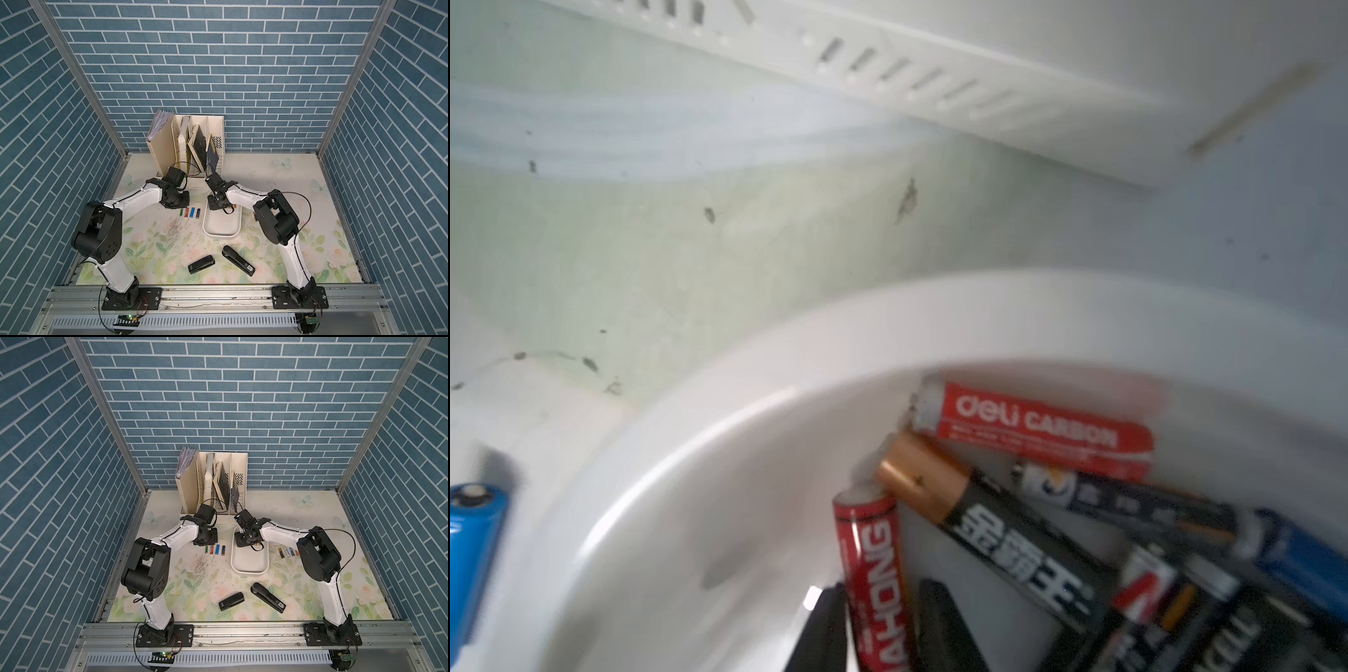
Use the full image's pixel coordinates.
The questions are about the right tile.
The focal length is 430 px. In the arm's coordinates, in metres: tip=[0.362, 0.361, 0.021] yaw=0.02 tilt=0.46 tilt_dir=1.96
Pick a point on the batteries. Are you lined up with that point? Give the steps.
Batteries: at (1145, 588)
Spot straight below the gripper: (872, 597)
Error right in the picture ≈ 0.055 m
Error up in the picture ≈ 0.009 m
Picture right, in the arm's axes = (cos(yaw), sin(yaw)) = (cos(0.02), sin(0.02)) = (1.000, 0.020)
Picture up, in the arm's axes = (-sin(yaw), cos(yaw)) = (-0.020, 1.000)
Move = error right × picture right + error up × picture up = 0.055 × (1.000, 0.020) + 0.009 × (-0.020, 1.000) = (0.055, 0.010) m
Goal = tip + move = (0.362, 0.361) + (0.055, 0.010) = (0.417, 0.371) m
Length of the move = √(0.055² + 0.010²) = 0.056 m
Lined up (within 0.02 m)? 0.056 ≥ 0.02, so no
